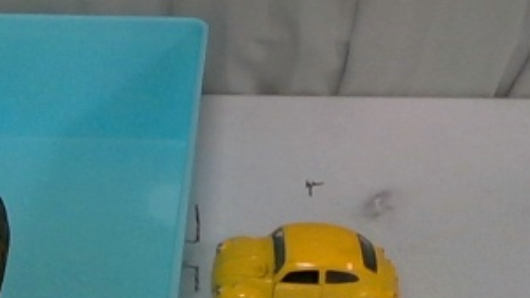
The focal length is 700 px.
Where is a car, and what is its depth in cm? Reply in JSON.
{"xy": [315, 267], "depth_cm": 37.3}
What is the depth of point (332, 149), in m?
0.52
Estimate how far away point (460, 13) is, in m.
0.52
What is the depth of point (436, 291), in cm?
41.0
